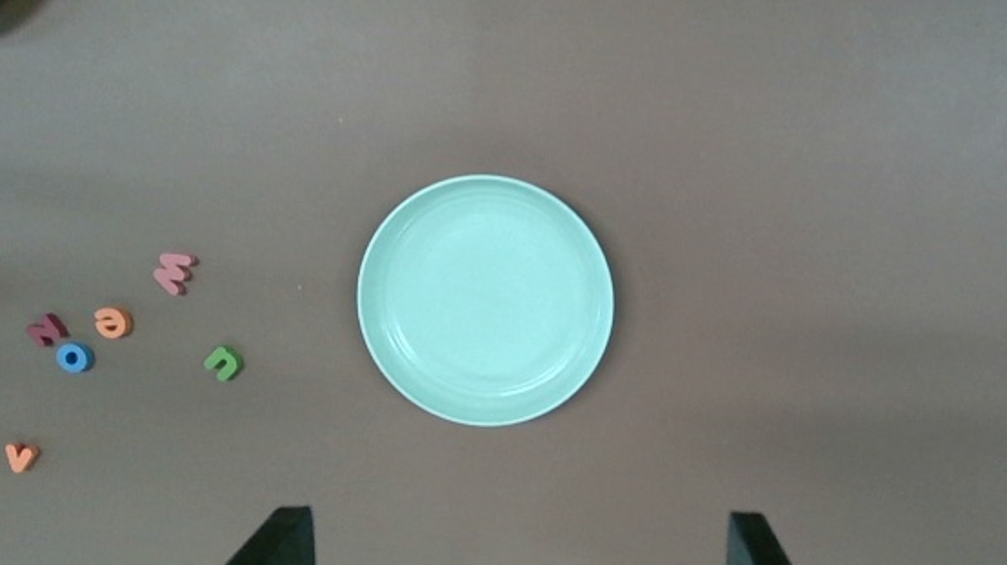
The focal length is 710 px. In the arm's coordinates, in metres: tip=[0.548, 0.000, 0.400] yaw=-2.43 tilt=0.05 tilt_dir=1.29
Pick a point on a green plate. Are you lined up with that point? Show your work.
Green plate: at (488, 300)
Going straight down, the gripper lands at: (576, 276)
Offset right in the image ~ -0.071 m
Offset up in the image ~ -0.019 m
Image right, in the arm's axes = (cos(yaw), sin(yaw)) = (cos(-2.43), sin(-2.43)) = (-0.757, -0.653)
Image up, in the arm's axes = (-sin(yaw), cos(yaw)) = (0.653, -0.757)
Move = offset right * image right + offset up * image up = -0.071 * (-0.757, -0.653) + (-0.019) * (0.653, -0.757) = (0.041, 0.061) m
Goal = tip + move = (0.548, 0.000) + (0.041, 0.061) = (0.589, 0.061) m
Length of the move = sqrt(0.041**2 + 0.061**2) = 0.073 m
Lined up (within 0.02 m)? 0.073 >= 0.02, so no
